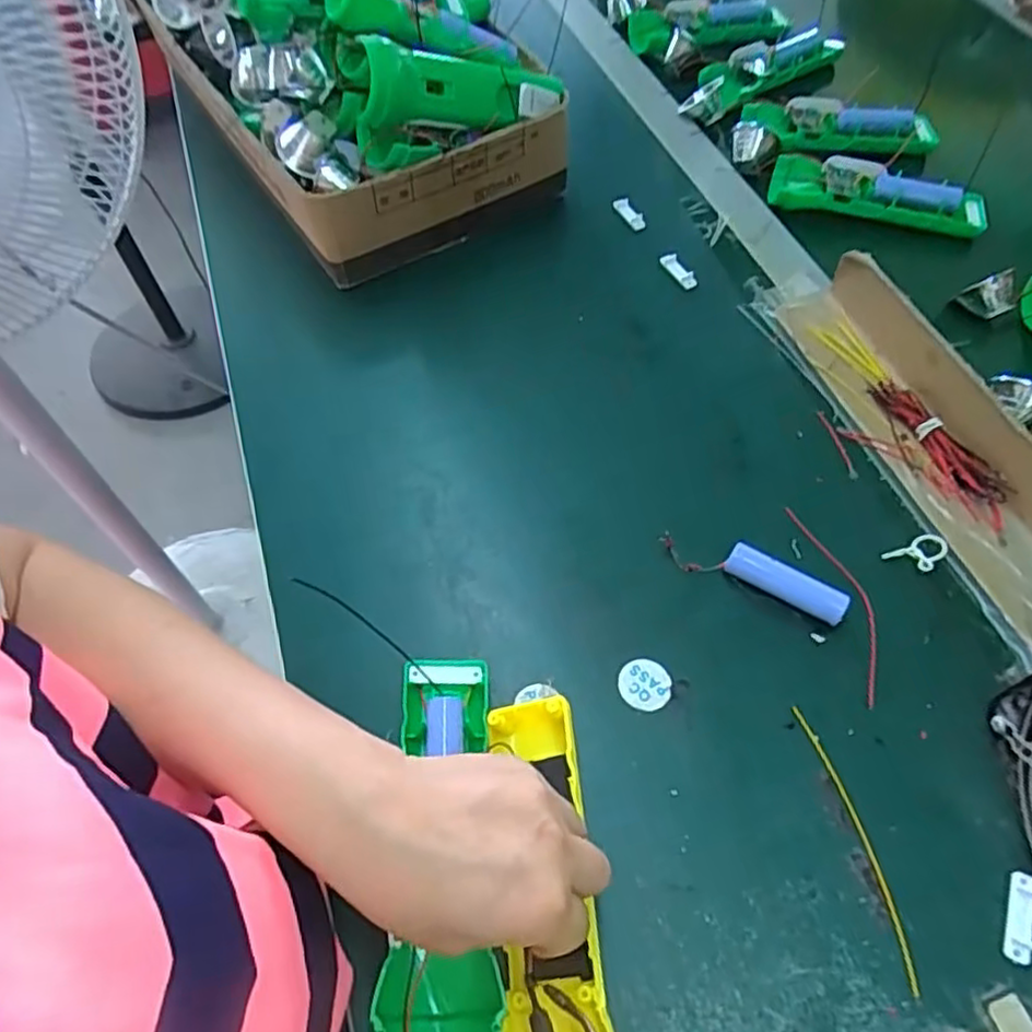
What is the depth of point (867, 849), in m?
0.340
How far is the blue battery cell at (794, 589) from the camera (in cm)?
40.2
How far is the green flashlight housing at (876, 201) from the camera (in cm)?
58.3
